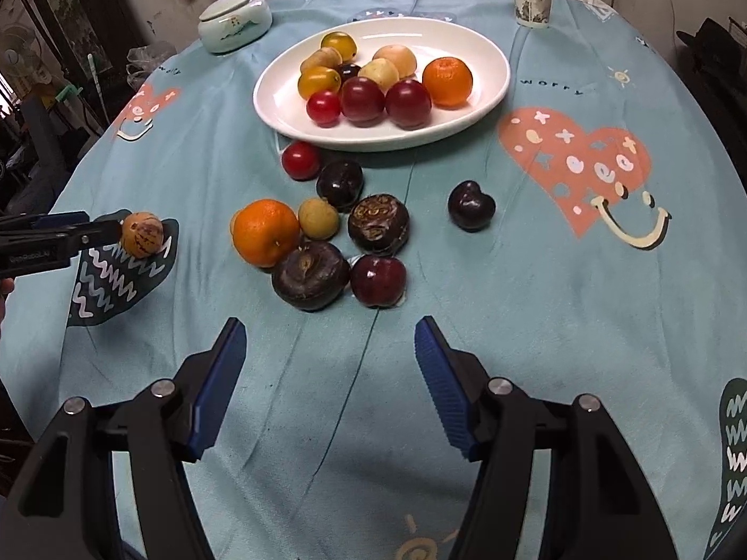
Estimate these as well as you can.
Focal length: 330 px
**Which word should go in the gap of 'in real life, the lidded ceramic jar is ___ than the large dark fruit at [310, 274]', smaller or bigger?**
bigger

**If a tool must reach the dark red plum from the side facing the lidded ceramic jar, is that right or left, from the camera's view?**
left

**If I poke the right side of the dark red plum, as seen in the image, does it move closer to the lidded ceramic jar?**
yes

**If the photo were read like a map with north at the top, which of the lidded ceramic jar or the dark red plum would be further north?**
the lidded ceramic jar

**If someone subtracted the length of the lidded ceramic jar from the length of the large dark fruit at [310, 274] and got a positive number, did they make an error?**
yes

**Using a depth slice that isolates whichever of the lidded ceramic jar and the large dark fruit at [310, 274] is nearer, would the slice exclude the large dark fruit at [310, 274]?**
no

